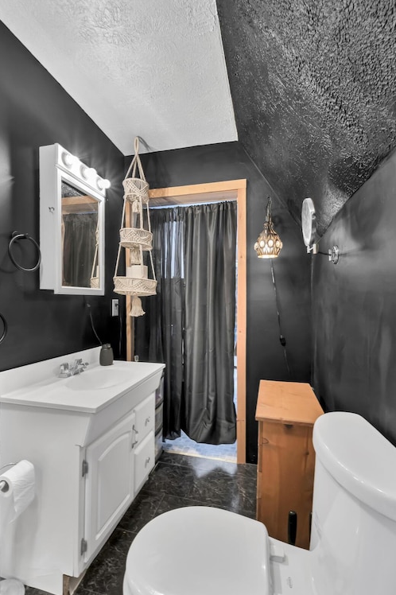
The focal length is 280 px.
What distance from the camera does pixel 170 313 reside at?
2.42 metres

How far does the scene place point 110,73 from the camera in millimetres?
1615

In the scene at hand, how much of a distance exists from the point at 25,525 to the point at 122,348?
4.36 ft

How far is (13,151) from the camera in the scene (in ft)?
4.54

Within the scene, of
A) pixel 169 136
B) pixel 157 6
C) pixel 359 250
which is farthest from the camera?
pixel 169 136

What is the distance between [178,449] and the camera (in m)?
2.27

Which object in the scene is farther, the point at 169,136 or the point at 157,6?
the point at 169,136

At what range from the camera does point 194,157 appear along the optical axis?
2.31 meters

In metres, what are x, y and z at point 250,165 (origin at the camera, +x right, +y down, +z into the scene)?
(0.40, -0.99, 2.21)

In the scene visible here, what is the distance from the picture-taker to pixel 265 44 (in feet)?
3.51

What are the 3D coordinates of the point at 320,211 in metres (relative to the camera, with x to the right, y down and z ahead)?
(0.66, -0.45, 1.54)

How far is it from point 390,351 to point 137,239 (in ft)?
5.29

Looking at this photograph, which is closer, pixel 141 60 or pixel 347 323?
pixel 347 323

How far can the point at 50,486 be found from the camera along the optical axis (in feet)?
3.73

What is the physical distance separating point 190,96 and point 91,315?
5.04 ft

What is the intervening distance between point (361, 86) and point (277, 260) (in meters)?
1.41

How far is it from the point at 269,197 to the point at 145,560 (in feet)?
7.07

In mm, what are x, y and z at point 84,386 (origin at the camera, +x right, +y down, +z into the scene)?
(-662, 529, 1578)

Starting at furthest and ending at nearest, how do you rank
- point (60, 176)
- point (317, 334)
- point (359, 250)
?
point (317, 334) > point (60, 176) > point (359, 250)

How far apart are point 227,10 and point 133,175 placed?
119 centimetres

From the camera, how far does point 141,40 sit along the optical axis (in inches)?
56.0

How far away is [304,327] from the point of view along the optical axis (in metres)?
2.07

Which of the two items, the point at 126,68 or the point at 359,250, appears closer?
the point at 359,250
